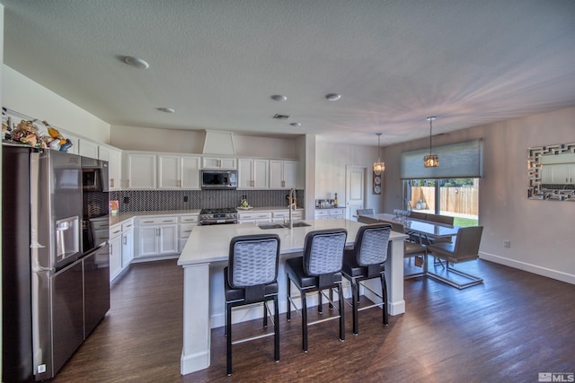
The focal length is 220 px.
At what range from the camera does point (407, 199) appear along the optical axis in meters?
6.05

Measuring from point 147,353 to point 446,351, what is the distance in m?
2.58

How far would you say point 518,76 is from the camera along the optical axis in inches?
88.4

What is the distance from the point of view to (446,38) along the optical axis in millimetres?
1677

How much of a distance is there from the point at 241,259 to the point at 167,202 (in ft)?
12.5

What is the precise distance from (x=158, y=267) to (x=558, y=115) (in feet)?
22.3

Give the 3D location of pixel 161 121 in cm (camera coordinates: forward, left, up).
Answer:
(409, 233, 130)

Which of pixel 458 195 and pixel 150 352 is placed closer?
pixel 150 352

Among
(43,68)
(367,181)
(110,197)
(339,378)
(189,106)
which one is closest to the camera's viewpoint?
(339,378)

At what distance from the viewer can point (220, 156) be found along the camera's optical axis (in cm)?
481

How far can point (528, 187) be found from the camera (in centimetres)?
367

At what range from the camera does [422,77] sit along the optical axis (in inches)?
90.8

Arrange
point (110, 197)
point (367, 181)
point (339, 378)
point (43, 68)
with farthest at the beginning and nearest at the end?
point (367, 181) > point (110, 197) > point (43, 68) > point (339, 378)

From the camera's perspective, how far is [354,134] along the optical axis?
5105mm

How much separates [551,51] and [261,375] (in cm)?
351

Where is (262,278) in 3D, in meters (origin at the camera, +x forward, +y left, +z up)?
(1.73, 0.19, -0.68)

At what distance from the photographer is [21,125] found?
1.62 meters

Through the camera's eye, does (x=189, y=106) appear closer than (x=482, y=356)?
No

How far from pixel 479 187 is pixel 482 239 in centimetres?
102

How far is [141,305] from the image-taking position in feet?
8.66

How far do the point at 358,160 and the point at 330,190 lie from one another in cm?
129

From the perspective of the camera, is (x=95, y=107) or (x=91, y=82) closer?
(x=91, y=82)

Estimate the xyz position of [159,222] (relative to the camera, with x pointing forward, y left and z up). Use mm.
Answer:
(4129, 2390, -587)
